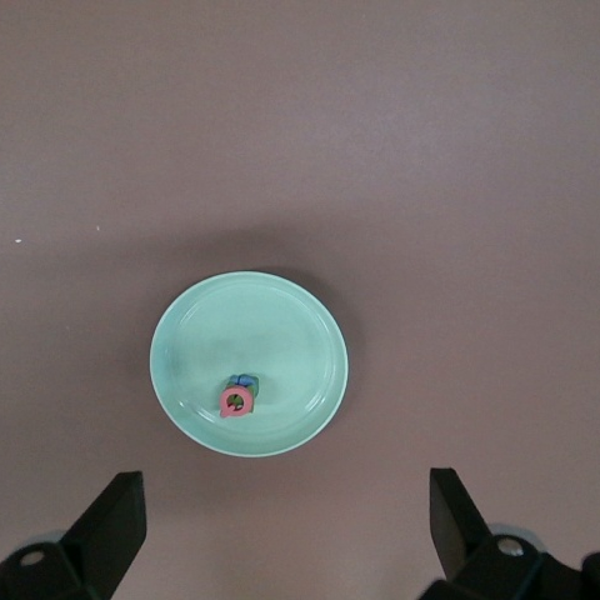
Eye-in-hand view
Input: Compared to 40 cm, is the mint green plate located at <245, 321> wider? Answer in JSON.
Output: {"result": false}
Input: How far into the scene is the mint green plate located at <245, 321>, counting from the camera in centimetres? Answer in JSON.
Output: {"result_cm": 49.1}
